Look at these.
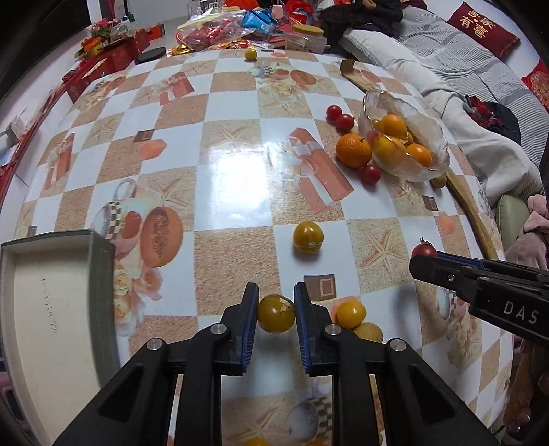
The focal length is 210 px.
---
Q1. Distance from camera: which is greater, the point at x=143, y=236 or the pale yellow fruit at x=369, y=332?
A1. the point at x=143, y=236

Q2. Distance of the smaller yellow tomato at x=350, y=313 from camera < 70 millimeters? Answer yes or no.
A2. no

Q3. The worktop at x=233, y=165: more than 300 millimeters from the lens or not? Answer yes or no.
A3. no

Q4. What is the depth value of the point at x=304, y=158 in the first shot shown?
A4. 199 millimeters

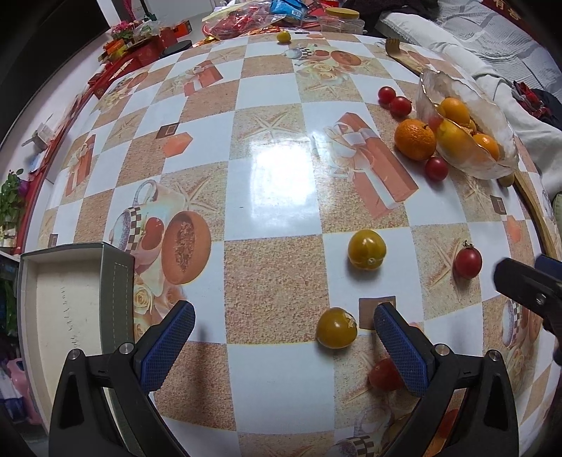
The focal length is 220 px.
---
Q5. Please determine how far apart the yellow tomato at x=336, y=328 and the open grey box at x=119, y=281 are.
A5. 142 millimeters

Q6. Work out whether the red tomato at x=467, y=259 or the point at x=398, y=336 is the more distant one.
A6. the red tomato at x=467, y=259

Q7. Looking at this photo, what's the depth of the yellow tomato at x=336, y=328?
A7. 102 millimeters

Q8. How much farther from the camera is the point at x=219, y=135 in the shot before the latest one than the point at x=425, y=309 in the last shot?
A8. 84 millimeters

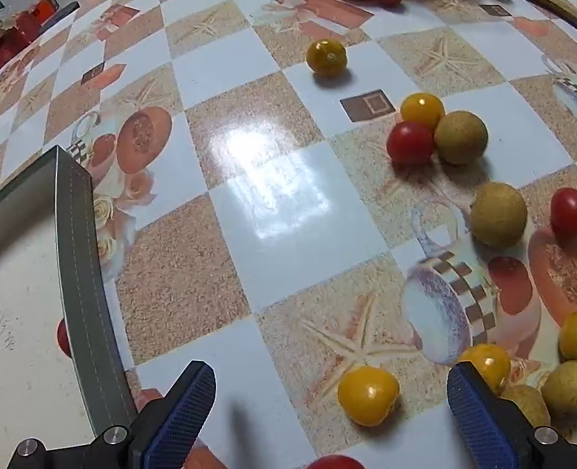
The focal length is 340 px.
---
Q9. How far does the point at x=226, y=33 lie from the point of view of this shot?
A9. 226 millimeters

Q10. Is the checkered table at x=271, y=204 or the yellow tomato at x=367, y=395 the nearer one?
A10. the yellow tomato

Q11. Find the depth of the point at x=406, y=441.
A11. 109 millimeters

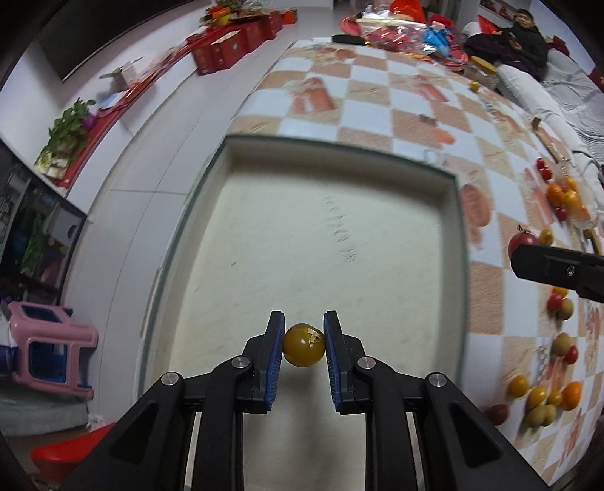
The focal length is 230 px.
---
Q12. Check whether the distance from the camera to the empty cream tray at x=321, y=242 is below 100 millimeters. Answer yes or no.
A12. no

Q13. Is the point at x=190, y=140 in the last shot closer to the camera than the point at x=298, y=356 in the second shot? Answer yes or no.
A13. no

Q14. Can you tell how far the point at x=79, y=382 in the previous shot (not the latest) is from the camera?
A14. 105 millimeters

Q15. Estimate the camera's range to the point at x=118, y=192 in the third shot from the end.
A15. 164 millimeters

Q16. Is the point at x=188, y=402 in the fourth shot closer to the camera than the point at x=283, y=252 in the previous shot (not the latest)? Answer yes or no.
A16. yes

